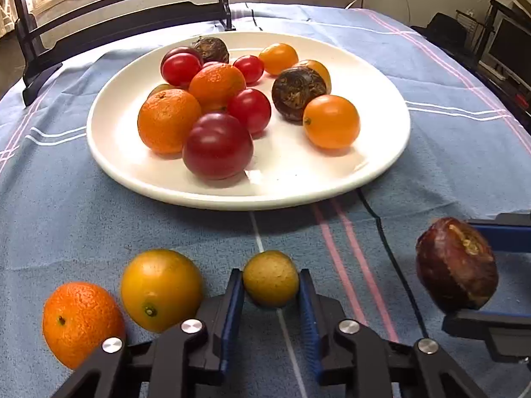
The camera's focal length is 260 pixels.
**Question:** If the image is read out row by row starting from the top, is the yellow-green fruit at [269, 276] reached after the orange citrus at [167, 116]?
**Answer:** yes

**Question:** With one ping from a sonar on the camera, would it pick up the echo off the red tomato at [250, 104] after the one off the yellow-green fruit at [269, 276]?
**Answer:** yes

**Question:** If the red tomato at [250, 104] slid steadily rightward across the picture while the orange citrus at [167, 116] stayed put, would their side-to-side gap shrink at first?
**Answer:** no

